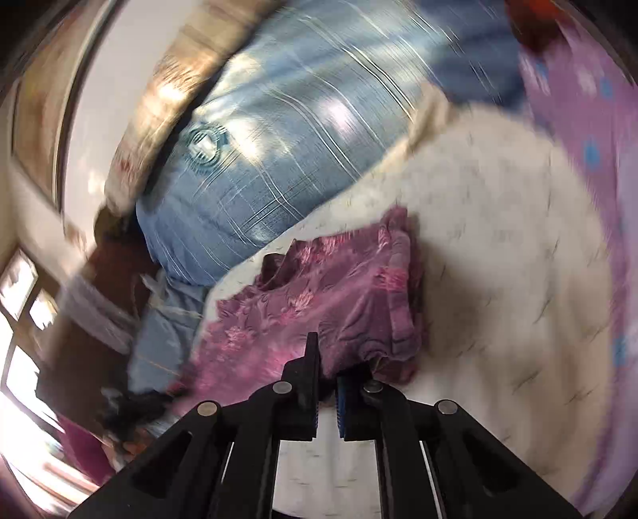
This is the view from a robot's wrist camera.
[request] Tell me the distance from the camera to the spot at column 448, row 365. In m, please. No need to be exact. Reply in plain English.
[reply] 0.16 metres or so.
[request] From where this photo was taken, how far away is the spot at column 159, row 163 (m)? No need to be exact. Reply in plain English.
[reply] Around 0.53 metres.
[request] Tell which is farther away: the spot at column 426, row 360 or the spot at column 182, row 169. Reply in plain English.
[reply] The spot at column 182, row 169 sits farther back.
